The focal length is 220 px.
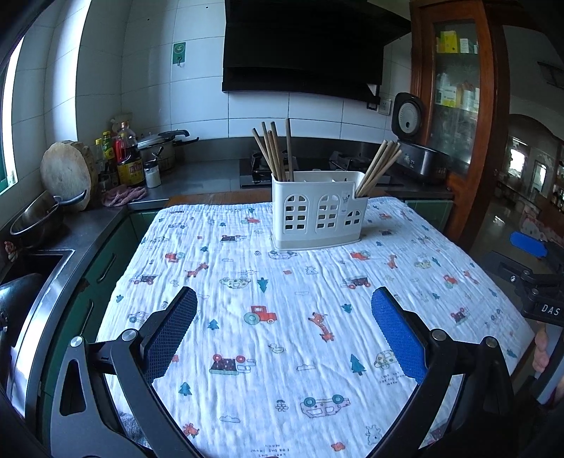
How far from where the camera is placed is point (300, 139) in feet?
3.80

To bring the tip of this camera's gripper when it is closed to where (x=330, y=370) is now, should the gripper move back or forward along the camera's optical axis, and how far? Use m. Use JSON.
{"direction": "forward", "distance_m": 0.089}

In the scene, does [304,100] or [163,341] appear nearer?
[163,341]

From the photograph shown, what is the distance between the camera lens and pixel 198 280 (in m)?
0.34

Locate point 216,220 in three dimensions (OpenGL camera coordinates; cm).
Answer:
(-17.1, 1.9, -52.7)

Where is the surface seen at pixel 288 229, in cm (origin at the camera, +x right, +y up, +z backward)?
(0.7, -0.3, -41.1)

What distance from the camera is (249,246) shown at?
44.1 cm

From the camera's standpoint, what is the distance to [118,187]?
65.9 cm

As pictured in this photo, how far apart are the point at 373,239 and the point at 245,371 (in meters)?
0.39

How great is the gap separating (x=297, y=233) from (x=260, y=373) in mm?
265

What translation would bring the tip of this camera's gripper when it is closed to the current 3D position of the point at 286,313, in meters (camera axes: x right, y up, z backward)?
(0.003, -0.089, -0.166)

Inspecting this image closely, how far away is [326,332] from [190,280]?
0.23 meters

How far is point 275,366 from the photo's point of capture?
223 mm

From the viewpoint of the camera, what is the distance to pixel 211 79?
902 mm

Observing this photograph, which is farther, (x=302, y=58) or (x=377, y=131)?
(x=377, y=131)

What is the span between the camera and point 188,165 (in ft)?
3.41

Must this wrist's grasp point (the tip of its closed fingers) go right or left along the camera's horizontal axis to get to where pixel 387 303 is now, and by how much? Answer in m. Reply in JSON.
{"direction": "right", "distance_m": 0.050}

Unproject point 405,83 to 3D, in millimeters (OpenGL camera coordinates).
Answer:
(820, 977, -1062)

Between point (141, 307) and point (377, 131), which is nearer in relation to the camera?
point (141, 307)

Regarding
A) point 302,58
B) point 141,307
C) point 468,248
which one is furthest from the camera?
point 468,248

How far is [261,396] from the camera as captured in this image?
0.19 meters

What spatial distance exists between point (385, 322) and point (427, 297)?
1.007ft

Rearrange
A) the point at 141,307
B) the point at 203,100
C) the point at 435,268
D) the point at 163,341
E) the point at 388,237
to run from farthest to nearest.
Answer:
the point at 203,100
the point at 388,237
the point at 435,268
the point at 141,307
the point at 163,341

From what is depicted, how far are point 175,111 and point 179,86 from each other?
147mm

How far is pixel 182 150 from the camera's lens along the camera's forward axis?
41.14 inches

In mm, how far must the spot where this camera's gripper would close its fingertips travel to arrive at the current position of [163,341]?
79

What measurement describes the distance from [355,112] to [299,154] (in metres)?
0.45
